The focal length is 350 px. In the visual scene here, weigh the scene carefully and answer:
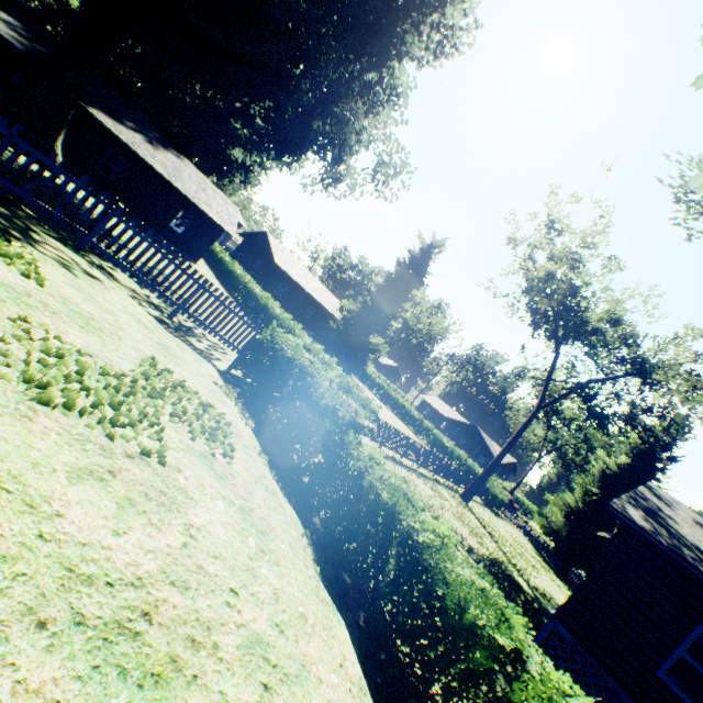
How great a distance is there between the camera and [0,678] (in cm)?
113

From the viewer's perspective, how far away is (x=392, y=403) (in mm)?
45406

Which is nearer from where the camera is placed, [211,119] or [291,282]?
[211,119]

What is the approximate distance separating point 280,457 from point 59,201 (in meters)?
14.2

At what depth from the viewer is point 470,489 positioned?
24266 millimetres

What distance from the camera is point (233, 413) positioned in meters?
6.72

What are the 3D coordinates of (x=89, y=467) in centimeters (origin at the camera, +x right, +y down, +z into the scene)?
(-167, 74, 224)

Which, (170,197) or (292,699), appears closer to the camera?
(292,699)

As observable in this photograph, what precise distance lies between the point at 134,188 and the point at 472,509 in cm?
3183

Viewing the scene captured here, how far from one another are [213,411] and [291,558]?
91.8 inches

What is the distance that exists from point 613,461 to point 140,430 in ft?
131

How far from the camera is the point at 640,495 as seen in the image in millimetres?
11531

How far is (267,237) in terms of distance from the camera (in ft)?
134

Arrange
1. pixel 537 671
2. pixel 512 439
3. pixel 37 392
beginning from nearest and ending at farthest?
pixel 37 392
pixel 537 671
pixel 512 439

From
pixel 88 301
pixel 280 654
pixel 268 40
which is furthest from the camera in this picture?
pixel 268 40

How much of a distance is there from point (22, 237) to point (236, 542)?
573cm

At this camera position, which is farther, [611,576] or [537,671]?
[611,576]

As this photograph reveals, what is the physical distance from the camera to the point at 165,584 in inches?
75.4

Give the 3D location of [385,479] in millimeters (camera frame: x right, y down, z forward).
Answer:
(621, 2371, 6512)

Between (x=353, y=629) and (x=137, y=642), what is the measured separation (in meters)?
4.56

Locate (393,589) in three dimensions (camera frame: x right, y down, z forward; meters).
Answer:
(0.63, 3.53, 5.22)

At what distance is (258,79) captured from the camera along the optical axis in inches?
838

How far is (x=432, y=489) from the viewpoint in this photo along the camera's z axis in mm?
19359
